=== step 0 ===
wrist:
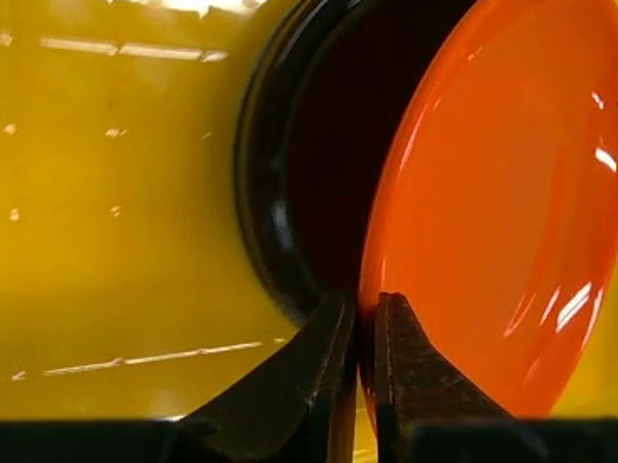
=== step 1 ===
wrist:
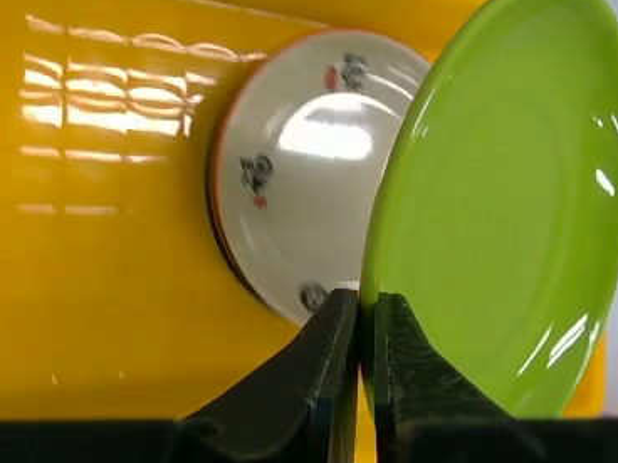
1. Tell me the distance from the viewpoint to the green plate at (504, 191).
Approx. 176 mm.
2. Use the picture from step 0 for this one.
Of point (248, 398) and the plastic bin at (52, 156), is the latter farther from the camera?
Yes.
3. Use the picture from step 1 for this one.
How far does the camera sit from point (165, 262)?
Approx. 317 mm.
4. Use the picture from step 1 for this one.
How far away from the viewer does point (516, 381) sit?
Approx. 203 mm.
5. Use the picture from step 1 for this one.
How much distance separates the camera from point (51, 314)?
Approx. 296 mm.
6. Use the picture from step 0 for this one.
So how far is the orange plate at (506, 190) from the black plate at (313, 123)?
Approx. 62 mm.
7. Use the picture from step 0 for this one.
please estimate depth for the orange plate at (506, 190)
Approx. 195 mm.
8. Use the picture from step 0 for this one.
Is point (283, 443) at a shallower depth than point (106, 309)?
Yes.
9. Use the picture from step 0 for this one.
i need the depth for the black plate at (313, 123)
Approx. 196 mm.
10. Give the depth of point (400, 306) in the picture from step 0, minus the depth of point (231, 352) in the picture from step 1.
-203 mm.
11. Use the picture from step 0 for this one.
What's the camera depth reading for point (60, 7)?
Approx. 191 mm.
